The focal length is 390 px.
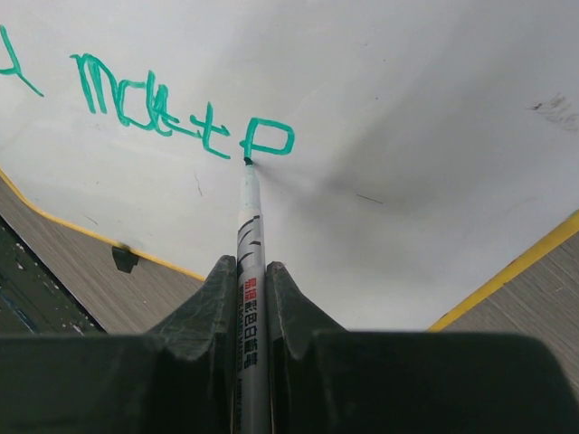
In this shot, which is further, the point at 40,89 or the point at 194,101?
the point at 40,89

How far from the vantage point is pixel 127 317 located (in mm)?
375

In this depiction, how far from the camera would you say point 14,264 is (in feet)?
1.28

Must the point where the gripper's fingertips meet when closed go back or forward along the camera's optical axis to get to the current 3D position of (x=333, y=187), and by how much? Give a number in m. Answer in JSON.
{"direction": "forward", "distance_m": 0.025}

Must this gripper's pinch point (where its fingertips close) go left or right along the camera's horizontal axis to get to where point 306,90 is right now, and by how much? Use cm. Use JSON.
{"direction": "right", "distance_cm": 2.0}

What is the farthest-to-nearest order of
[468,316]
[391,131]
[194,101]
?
[468,316] → [194,101] → [391,131]

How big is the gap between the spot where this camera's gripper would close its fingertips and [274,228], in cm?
7.1

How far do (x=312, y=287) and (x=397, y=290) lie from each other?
0.06 m

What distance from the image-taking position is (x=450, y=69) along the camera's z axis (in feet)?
0.38

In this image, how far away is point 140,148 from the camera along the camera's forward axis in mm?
203

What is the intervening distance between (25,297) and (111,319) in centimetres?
10.5

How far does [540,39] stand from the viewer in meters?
0.10

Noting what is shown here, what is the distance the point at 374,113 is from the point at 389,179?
0.104 ft

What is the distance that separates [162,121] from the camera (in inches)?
7.00

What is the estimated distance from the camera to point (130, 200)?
0.842 ft

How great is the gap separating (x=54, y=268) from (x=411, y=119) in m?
0.39

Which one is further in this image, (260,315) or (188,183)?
(188,183)

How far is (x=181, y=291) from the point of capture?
0.36 metres

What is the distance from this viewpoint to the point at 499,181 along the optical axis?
14.0cm

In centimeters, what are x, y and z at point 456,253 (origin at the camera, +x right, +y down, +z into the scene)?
(7.4, 1.6, 17.9)

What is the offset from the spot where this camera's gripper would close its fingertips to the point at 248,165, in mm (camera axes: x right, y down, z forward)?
(-5, -44, 30)

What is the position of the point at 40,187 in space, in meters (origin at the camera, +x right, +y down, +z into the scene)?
(-0.198, -0.023, 0.296)

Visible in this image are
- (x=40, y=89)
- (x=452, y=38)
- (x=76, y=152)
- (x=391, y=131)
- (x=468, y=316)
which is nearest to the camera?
(x=452, y=38)

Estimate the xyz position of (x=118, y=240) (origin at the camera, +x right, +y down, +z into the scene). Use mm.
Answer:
(-147, 20, 327)

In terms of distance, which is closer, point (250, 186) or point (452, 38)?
point (452, 38)

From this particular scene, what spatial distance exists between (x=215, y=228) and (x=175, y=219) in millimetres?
31

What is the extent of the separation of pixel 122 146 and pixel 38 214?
9.48 inches
